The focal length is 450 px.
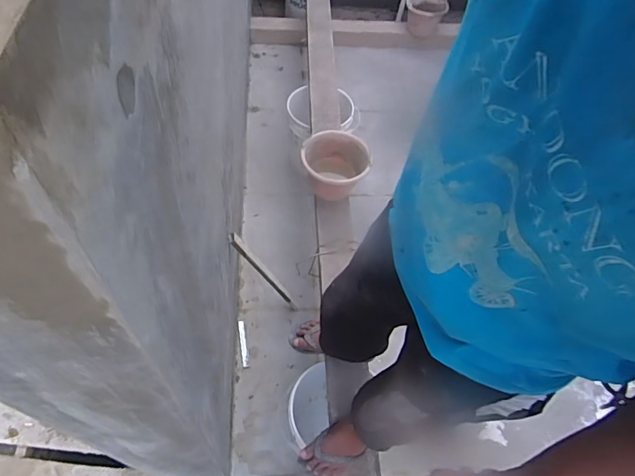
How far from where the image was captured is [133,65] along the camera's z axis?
306 mm

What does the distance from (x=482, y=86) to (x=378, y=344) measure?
902 mm

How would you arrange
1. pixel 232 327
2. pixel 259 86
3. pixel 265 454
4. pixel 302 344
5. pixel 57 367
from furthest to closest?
pixel 259 86 > pixel 232 327 > pixel 265 454 > pixel 302 344 > pixel 57 367

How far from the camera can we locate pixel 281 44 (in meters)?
2.450

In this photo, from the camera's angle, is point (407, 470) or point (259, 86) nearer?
point (407, 470)

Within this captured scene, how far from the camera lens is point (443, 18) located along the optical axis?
246.0cm

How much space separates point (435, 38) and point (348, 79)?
0.557 meters

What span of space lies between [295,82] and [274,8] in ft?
1.774

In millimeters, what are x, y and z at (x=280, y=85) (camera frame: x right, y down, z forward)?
(-195, -787, 2292)

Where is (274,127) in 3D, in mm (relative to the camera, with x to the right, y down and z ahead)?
(-213, -542, 2189)

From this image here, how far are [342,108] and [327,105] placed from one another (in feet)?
0.211

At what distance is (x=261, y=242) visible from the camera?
1.879m

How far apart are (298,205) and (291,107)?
0.418 metres

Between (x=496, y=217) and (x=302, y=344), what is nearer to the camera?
(x=496, y=217)

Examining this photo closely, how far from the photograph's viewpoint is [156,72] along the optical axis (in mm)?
392

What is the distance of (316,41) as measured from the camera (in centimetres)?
198.0

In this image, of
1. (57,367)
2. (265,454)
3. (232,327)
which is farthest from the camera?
(232,327)

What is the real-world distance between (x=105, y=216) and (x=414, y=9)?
2582 millimetres

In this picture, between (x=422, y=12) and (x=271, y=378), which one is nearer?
(x=271, y=378)

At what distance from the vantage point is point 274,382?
154.7cm

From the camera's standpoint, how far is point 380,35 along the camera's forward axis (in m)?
2.441

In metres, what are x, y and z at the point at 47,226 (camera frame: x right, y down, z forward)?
(-0.133, -0.006, 0.211)

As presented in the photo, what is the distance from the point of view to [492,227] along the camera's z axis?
0.333 metres
